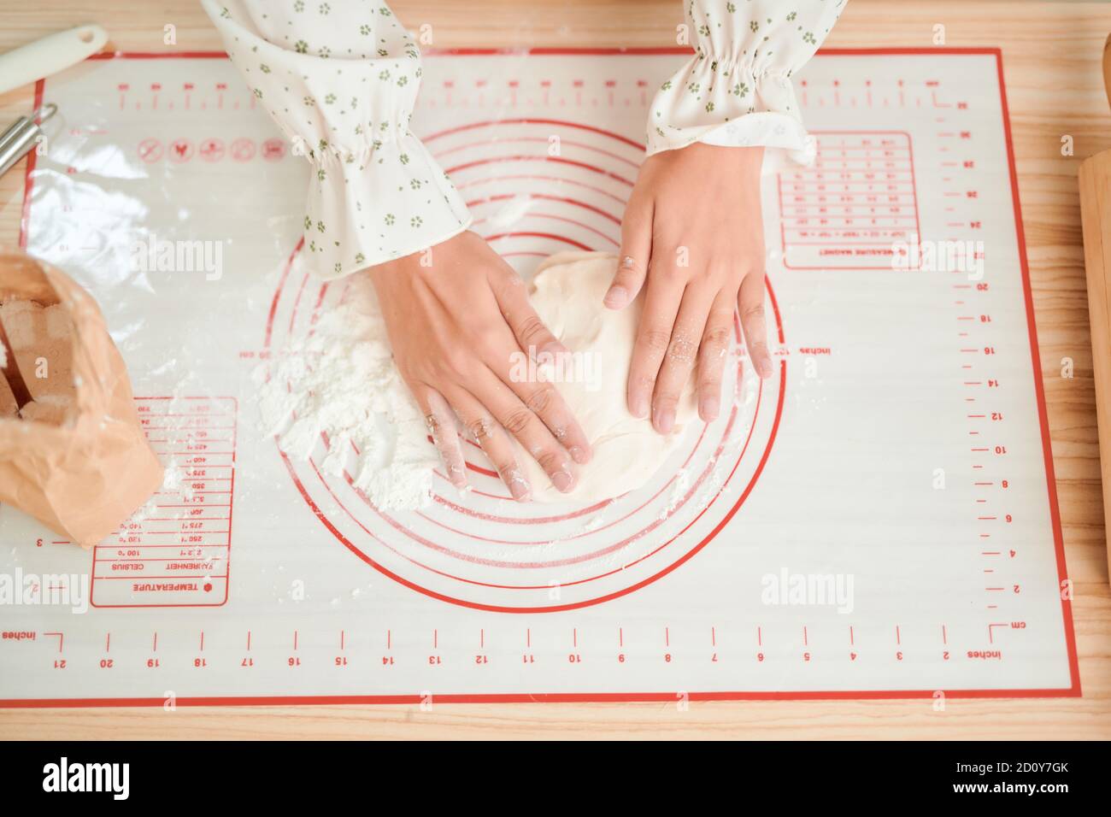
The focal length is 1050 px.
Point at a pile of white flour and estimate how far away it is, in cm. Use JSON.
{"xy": [350, 405], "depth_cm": 59.4}
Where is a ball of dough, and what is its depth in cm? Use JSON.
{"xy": [599, 381], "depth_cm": 57.7}
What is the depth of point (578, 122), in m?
0.646
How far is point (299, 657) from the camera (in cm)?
56.1
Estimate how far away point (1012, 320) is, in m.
0.614
